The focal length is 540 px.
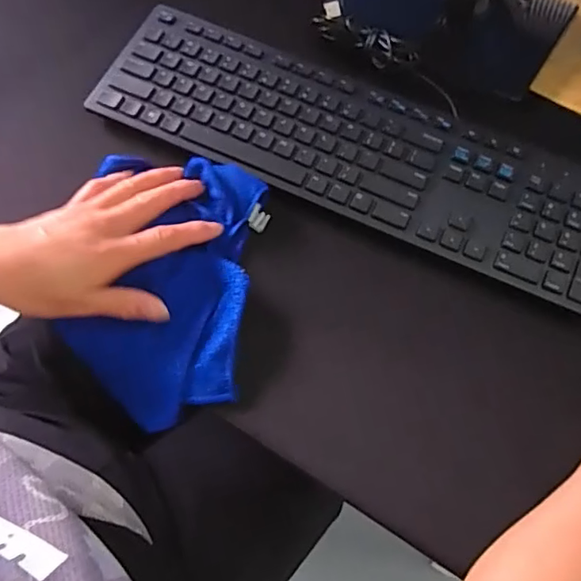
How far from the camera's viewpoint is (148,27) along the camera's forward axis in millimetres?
488

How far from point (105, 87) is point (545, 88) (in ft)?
1.295

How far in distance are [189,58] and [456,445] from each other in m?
0.387

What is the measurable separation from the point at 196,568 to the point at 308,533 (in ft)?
0.400

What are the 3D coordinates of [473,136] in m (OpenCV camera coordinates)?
(0.151, -0.126, 0.445)

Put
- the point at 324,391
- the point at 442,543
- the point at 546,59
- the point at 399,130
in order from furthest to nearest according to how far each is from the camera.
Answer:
the point at 546,59 → the point at 399,130 → the point at 324,391 → the point at 442,543

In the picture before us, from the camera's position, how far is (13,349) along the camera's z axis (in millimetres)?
548

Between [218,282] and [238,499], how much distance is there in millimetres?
247

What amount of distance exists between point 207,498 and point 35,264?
0.297m

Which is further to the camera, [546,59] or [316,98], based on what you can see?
[546,59]

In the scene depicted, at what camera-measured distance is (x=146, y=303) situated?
379 millimetres

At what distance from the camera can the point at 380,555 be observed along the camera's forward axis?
0.978 meters

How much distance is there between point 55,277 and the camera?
0.359 meters

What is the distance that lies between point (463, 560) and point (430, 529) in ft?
0.085

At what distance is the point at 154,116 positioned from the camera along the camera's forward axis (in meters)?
0.455

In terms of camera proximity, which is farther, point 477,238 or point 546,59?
point 546,59

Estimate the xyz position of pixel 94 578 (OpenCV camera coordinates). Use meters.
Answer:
(-0.097, 0.142, 0.260)

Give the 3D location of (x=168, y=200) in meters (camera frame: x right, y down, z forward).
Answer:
(-0.093, -0.068, 0.414)

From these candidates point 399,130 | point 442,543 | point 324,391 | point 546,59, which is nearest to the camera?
point 442,543

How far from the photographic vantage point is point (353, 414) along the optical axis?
384 millimetres

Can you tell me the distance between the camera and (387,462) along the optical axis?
1.205 ft

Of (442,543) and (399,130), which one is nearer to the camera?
(442,543)

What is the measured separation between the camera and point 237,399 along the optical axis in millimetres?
374
